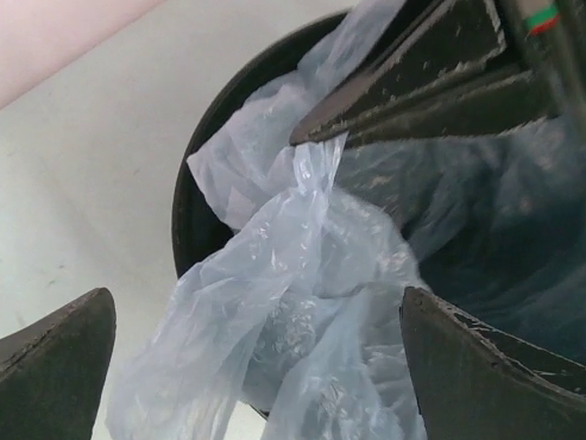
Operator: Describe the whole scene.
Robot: Dark gripper fingers are at a crumpled, translucent whitish plastic bag, which hangs over the rim of a round black container. The container sits on a pale surface, and there is a pinkish area in the top left corner. More dark gripper parts show at the lower left and lower right edges.
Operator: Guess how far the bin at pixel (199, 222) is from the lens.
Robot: 10.0 in, roughly.
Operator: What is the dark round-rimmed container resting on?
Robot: A pale, light-coloured surface
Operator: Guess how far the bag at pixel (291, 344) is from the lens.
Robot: 8.3 in.
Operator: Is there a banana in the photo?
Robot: No, there is no banana in view.
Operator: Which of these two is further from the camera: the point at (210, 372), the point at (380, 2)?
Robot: Looks like the point at (380, 2).
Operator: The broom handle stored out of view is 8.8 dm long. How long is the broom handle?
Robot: The broom handle is 8.8 dm long.
